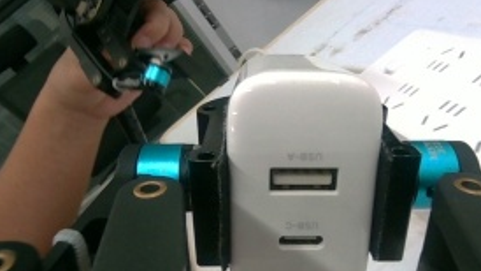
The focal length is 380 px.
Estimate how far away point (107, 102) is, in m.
0.331
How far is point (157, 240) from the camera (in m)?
0.062
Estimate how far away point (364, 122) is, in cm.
8.3
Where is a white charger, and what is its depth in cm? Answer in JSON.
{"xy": [306, 120], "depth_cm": 8.3}
